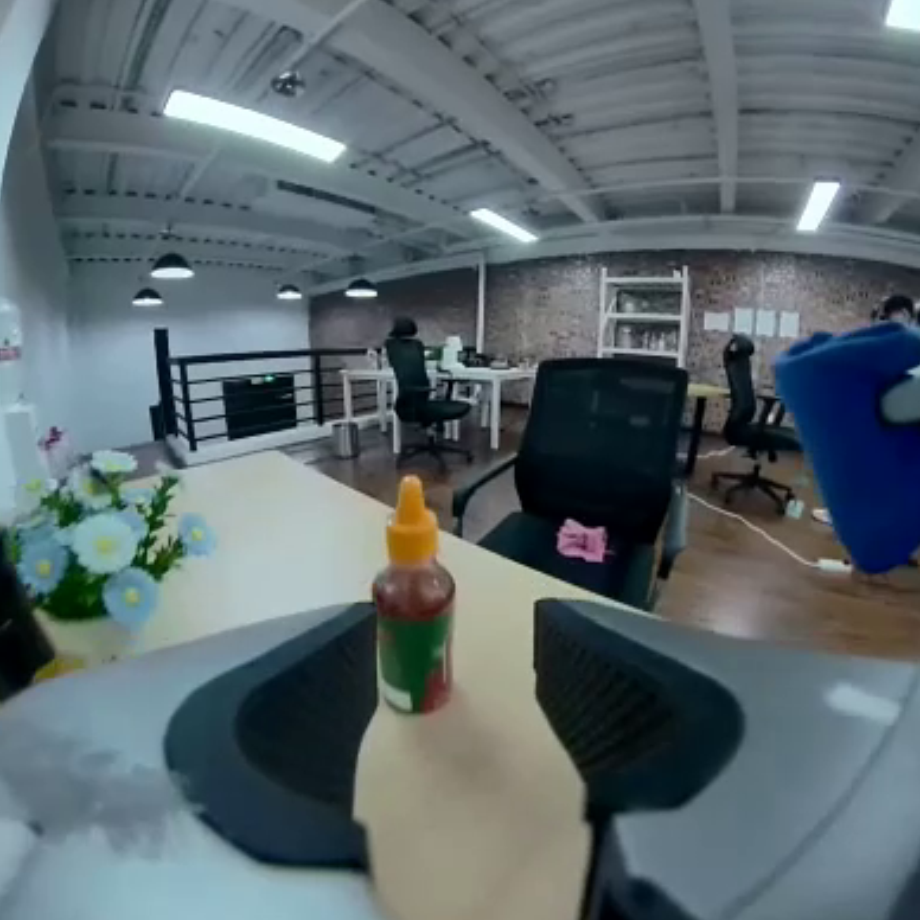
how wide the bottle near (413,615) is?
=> 5.1 centimetres.
